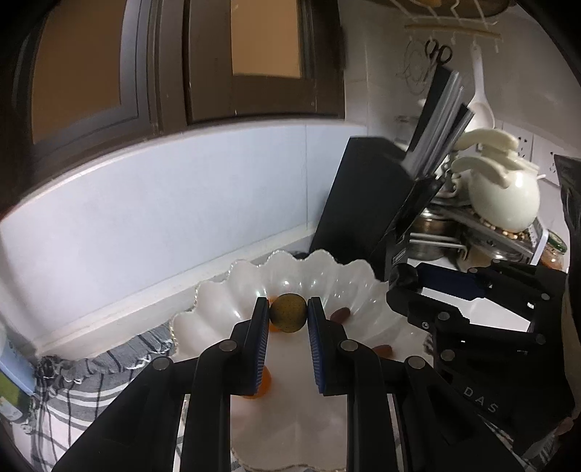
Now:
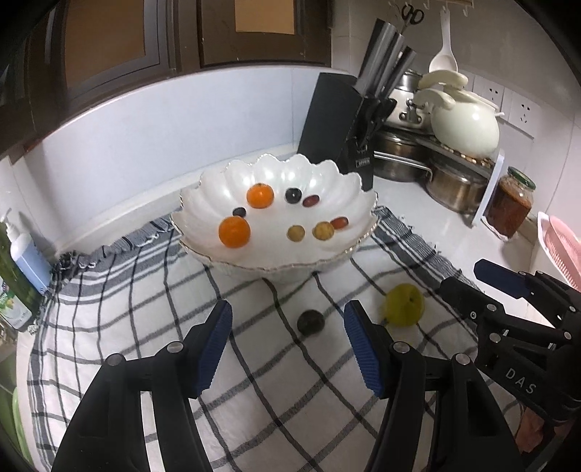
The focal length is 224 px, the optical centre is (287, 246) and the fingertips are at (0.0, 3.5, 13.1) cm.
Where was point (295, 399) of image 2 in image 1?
out of view
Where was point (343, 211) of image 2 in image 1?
[383, 334]
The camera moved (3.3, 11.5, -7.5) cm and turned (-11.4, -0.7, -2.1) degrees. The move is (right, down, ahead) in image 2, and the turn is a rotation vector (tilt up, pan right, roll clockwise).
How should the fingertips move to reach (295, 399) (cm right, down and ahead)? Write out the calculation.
Match in image 1: out of view, so can't triangulate
Estimated depth ≈ 16.9 cm
Right of the camera ≈ 0.7 cm
Down from the camera ≈ 13.9 cm
Offset = (right, down, depth) - fingertips = (0.7, 13.9, 16.9) - (0.0, 3.5, 13.1) = (0.7, 10.4, 3.8) cm
Would closing now pinch that exact spot? no
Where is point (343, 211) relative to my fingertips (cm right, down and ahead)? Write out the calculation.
Match in image 1: (383, 334)
Lens distortion: too large to triangulate
Estimated depth ≈ 33.6 cm
Right of the camera ≈ 8.6 cm
Down from the camera ≈ -5.5 cm
Offset = (right, down, depth) - fingertips = (8.6, -5.5, 33.6) - (0.0, 3.5, 13.1) = (8.6, -9.0, 20.5) cm
Would closing now pinch that exact spot? no
